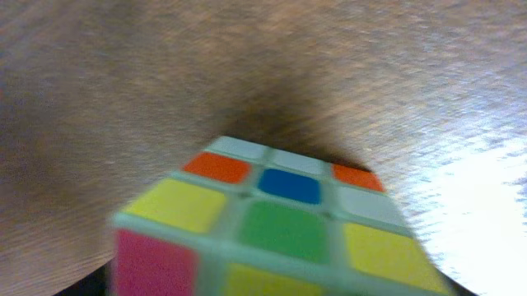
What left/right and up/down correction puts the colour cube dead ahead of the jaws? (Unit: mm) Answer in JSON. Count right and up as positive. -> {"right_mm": 2, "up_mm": 37}
